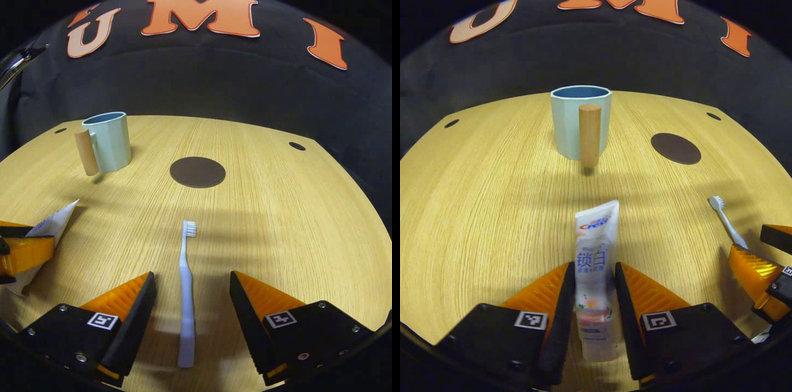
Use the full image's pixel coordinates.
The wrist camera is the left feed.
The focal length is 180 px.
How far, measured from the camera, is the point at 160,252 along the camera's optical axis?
6.47 inches

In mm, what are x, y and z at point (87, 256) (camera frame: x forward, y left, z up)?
(149, 114, -72)

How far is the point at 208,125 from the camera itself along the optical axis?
1.529ft

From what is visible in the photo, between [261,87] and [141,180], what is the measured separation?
1.575 ft

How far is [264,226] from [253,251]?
43 millimetres

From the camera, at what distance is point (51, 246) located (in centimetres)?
13.3

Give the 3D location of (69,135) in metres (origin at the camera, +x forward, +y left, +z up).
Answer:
(0.413, 0.395, 0.225)

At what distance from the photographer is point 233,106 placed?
488 mm

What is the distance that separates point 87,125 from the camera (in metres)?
0.195

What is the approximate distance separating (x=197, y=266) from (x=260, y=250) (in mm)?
72

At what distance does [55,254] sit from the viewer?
141 mm

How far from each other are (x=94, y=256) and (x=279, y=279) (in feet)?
0.640

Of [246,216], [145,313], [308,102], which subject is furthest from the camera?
[308,102]

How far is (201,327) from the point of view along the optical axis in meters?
0.107

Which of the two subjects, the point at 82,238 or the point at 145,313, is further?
the point at 82,238

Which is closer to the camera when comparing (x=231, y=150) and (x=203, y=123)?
(x=231, y=150)

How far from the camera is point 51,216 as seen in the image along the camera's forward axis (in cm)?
15.6

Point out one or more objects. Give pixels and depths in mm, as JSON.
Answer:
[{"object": "slim toothbrush", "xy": [185, 294], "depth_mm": 130}, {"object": "pale wood-grain desktop", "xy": [302, 234], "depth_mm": 192}, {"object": "faceted pale-blue cup", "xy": [110, 140], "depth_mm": 223}]
